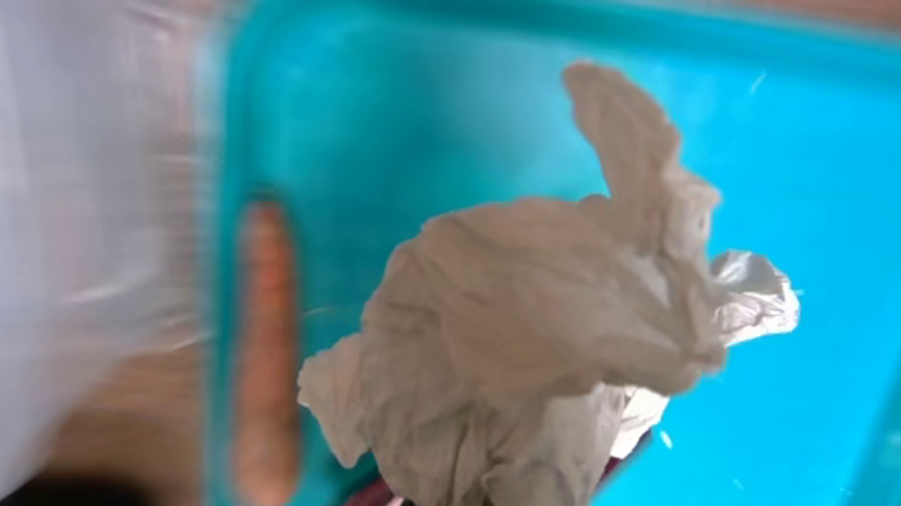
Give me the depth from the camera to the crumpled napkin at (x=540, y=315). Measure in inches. Estimated at 2.9 inches.
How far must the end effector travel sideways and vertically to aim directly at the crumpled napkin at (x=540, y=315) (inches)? 0.4 inches right and 1.4 inches up should do it.
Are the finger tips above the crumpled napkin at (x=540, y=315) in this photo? No.
